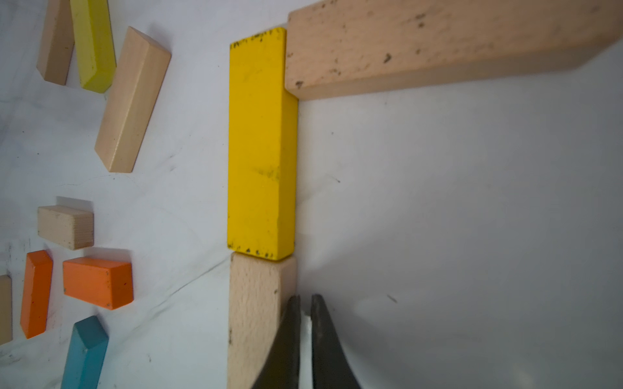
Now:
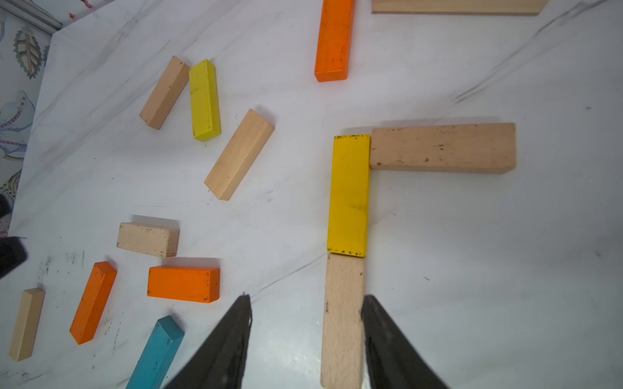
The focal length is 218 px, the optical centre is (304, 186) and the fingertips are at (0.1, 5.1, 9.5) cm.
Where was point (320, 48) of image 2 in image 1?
out of view
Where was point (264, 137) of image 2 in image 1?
[157, 71]
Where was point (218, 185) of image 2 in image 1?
[106, 152]
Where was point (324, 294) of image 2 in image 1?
[228, 316]
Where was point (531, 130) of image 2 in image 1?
out of view
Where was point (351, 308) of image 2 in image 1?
[262, 346]
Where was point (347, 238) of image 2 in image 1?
[253, 227]
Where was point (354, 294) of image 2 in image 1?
[266, 323]
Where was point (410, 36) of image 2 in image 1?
out of view
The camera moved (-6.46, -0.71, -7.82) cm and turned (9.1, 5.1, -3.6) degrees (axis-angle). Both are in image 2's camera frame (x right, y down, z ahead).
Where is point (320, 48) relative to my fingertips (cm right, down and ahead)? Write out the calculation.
In image 1: out of view, so can't triangulate
Depth: about 20.2 cm
Right of the camera: about 1.6 cm
Down from the camera: about -11.9 cm
Offset = (right, down, depth) - fingertips = (1.6, -11.9, 20.2) - (0.1, 5.1, 9.5) = (1.5, -17.0, 10.7) cm
Between the fingers? no
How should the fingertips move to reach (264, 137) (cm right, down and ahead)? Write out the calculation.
In image 1: (157, 71)
Lens distortion: small
With the camera's turn undone = (157, 71) rotated by (-9.1, -5.1, 3.6) degrees = (146, 97)
Parallax in x = 146 - 264 = -118 px
Pixels from centre = 146 - 304 = -158 px
Depth = (focal length * move right - pixels from centre * move ahead) / parallax = (218 * (-6.46) - (-158) * (-7.82)) / (-118) = (-1408.28 - 1235.56) / (-118) = -2643.84 / (-118) = 22.4 cm
Right of the camera: about -4.1 cm
Down from the camera: about -4.7 cm
Offset = (right, down, depth) - fingertips = (-4.1, -4.7, 22.4) - (0.1, 5.1, 9.5) = (-4.2, -9.8, 12.9) cm
Between the fingers? no
